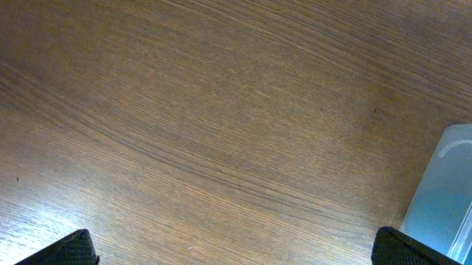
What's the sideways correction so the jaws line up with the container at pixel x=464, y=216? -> Right 16.6 cm.
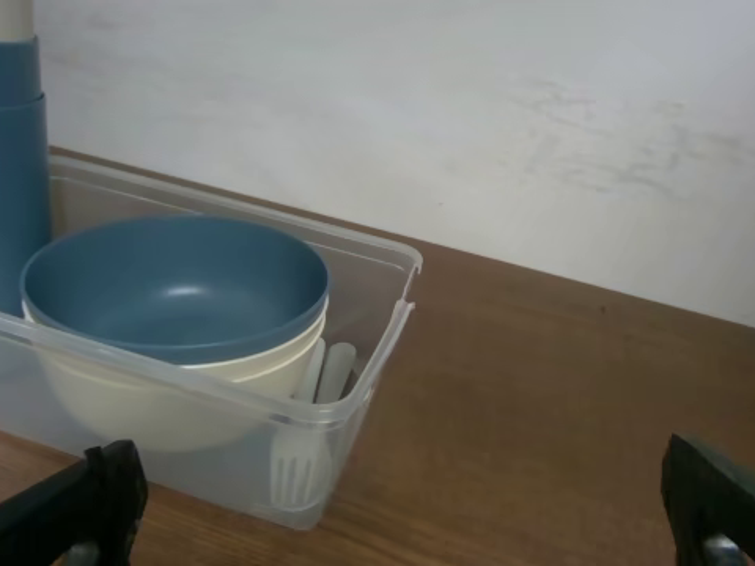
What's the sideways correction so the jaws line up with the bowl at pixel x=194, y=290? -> Left 14.6 cm.
